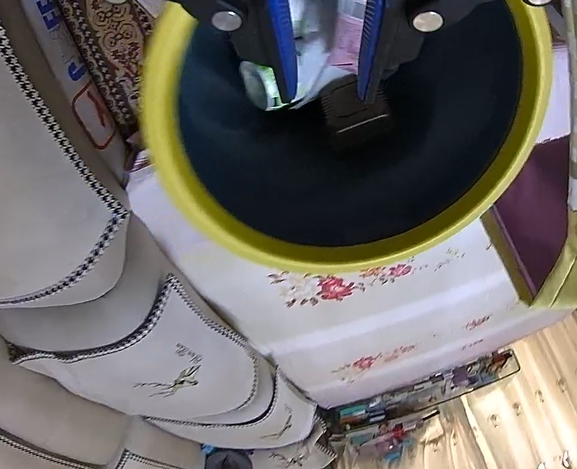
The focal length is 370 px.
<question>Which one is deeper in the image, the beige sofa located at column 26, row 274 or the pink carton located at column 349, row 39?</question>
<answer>beige sofa</answer>
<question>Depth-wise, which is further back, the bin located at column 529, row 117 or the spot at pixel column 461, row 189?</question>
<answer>spot at pixel column 461, row 189</answer>
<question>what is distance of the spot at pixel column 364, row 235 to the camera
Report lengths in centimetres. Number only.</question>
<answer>26.0</answer>
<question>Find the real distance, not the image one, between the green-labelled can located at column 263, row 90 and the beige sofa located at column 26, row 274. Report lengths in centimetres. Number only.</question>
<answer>52.7</answer>
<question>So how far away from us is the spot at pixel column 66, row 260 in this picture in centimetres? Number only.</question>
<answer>53.5</answer>
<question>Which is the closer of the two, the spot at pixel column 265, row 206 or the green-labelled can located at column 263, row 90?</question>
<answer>spot at pixel column 265, row 206</answer>
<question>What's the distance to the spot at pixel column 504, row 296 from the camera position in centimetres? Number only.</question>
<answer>142.8</answer>
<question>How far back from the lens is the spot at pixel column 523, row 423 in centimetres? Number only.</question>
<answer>199.0</answer>
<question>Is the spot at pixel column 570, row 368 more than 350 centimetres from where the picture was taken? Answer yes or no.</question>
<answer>No</answer>
